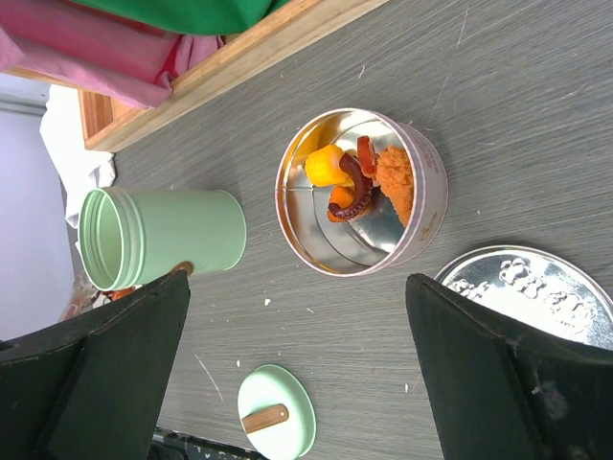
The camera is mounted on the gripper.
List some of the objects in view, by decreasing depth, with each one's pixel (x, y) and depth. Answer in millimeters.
- white cloth: [79, 170], 706 mm
- wooden tray: [109, 125], 570 mm
- light green lid: [270, 385], 428 mm
- pink cloth: [84, 48], 371 mm
- round metal tin: [374, 241], 354 mm
- yellow toy corn: [322, 169], 344 mm
- silver metal lid: [542, 290], 271 mm

